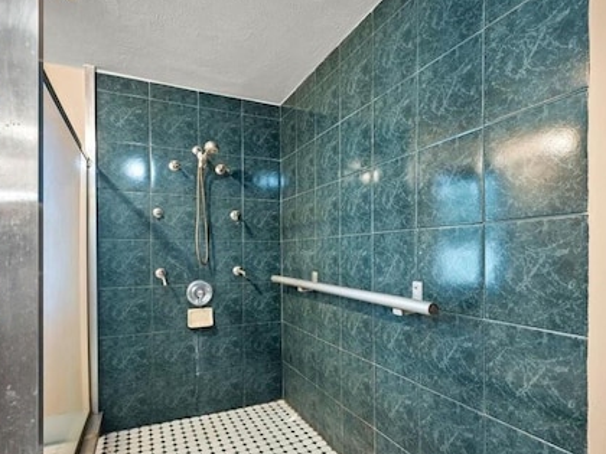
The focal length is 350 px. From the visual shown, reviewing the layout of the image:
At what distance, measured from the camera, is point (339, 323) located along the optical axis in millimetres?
1642

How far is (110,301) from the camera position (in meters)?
1.96

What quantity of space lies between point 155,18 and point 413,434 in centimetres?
193

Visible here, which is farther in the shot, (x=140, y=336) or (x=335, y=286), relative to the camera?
(x=140, y=336)

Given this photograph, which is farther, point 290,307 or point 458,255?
point 290,307

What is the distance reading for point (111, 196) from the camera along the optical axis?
2.00m

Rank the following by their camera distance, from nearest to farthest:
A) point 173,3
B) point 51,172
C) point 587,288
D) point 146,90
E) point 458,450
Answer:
point 587,288
point 458,450
point 51,172
point 173,3
point 146,90

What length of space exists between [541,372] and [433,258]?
0.43 m

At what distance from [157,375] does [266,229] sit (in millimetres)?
1082

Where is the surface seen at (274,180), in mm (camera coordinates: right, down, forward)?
(-179, -294, 2377)

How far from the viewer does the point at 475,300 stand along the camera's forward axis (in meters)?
0.95

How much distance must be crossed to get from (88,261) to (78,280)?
0.20 meters

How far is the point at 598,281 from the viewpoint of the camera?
0.67 m

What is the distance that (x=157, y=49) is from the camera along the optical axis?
182cm

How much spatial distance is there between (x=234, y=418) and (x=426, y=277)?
1.56 metres

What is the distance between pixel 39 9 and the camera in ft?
2.69

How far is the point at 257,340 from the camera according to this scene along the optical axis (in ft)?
7.40

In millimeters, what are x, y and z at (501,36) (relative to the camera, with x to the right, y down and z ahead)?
(500, -473, 910)

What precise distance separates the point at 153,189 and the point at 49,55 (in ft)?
2.56

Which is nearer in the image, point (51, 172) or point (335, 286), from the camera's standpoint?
point (51, 172)

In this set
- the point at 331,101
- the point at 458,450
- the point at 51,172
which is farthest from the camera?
the point at 331,101

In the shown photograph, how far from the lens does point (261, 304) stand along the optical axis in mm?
2287

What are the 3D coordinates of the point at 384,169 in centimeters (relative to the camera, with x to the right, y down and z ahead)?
(32, -21, 137)
